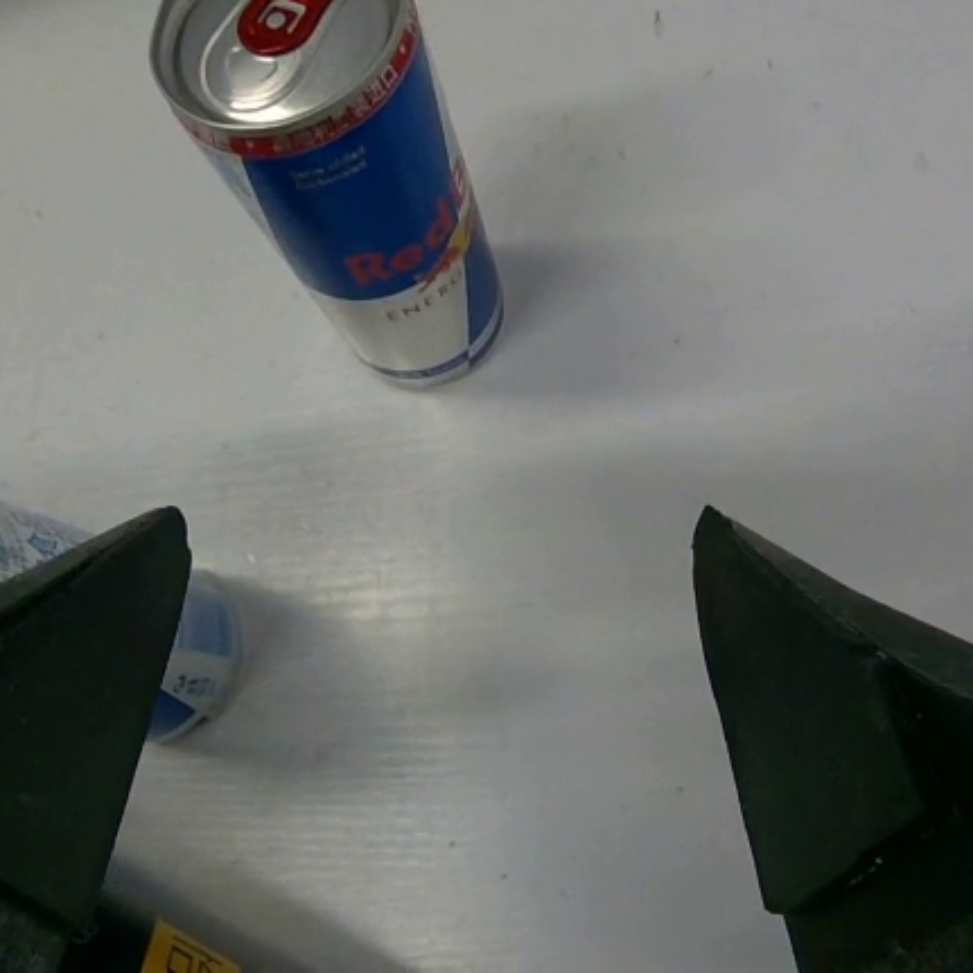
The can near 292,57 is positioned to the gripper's left.
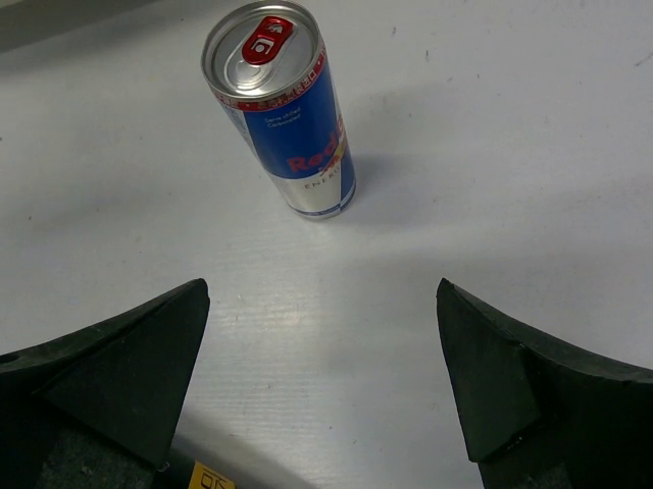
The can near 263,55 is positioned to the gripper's left.
